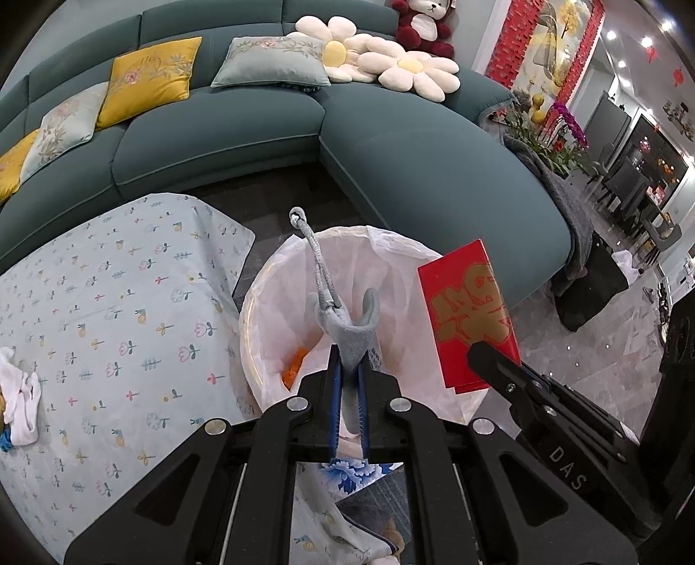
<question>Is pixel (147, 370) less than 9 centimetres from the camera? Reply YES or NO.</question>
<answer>NO</answer>
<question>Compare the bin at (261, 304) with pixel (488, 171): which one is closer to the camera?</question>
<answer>the bin at (261, 304)</answer>
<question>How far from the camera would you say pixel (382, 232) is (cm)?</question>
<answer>31.2 centimetres</answer>
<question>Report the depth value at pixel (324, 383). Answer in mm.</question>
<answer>91 millimetres</answer>
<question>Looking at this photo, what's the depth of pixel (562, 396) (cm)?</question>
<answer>11.1 centimetres</answer>
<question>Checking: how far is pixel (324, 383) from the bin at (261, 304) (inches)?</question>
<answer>6.6 inches</answer>
